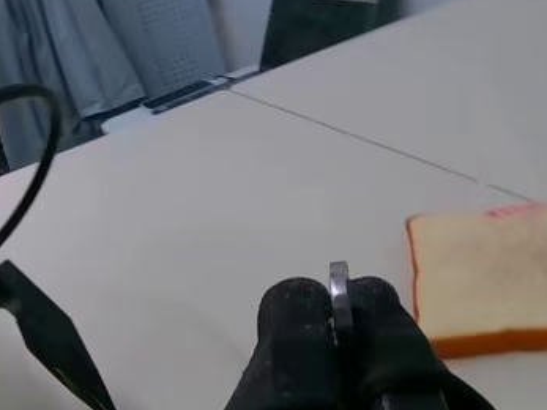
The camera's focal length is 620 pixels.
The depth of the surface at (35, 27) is 128 cm.
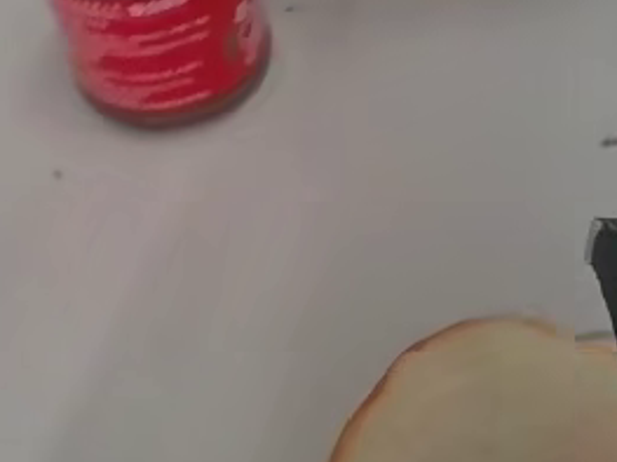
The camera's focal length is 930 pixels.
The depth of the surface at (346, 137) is 25 cm.
